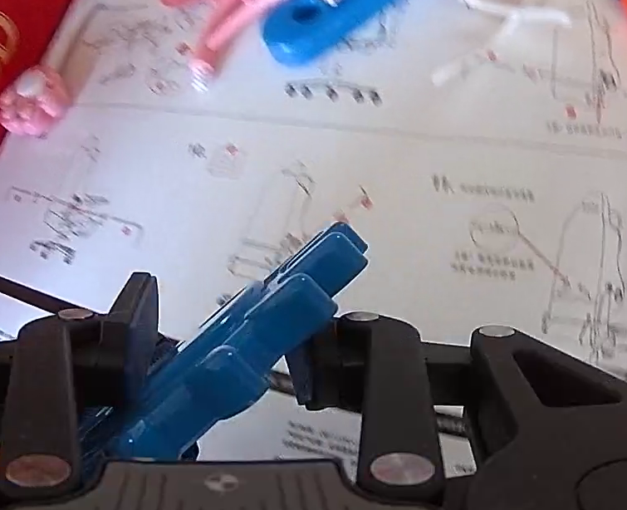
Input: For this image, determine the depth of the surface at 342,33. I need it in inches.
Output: 12.6 in
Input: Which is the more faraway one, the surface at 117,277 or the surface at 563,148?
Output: the surface at 117,277
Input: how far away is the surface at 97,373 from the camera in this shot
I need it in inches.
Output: 3.9 in
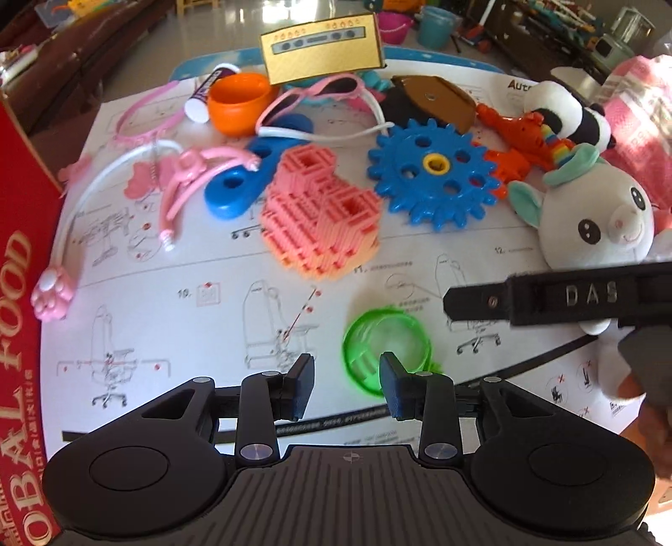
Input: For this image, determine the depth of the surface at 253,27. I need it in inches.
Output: 53.1 in
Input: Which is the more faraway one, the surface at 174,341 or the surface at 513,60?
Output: the surface at 513,60
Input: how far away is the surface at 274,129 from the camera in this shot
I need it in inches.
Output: 9.5 in
